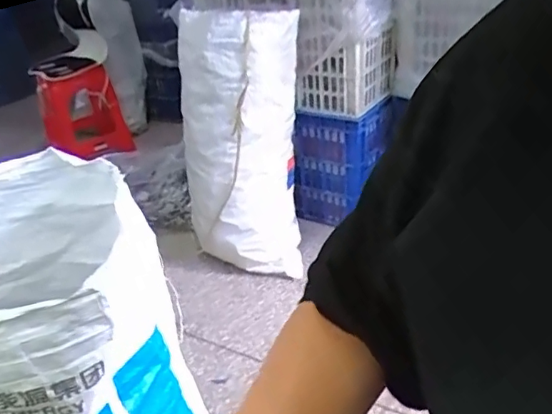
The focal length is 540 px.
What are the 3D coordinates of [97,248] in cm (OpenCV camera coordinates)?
(-27.9, 6.4, 83.7)

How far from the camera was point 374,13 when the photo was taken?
146.8cm

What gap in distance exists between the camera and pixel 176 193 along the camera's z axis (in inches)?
77.54

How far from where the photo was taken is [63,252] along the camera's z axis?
849 mm

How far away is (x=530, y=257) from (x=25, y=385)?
485mm

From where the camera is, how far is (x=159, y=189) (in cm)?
197.4

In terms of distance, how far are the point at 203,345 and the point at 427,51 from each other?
1129 millimetres

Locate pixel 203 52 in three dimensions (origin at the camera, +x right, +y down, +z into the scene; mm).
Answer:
(-201, -431, 1508)

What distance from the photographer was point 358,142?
176.4cm

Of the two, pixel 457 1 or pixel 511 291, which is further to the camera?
pixel 457 1

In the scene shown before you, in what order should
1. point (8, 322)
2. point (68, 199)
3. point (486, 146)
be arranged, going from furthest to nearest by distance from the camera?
1. point (68, 199)
2. point (8, 322)
3. point (486, 146)

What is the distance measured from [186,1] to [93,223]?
0.898 meters

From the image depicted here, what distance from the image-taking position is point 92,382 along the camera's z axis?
22.24 inches

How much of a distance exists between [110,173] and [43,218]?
0.201 meters

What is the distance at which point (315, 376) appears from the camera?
36.0 centimetres

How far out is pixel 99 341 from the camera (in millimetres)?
549

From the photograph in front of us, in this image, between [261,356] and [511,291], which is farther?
[261,356]

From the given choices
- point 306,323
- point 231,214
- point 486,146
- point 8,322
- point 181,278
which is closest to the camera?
point 486,146

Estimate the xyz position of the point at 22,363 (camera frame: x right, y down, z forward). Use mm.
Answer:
(-248, 153, 520)

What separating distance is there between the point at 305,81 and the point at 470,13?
1.648ft

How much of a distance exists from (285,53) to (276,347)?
1.298 m

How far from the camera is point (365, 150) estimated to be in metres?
1.790

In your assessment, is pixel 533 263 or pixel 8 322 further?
pixel 8 322
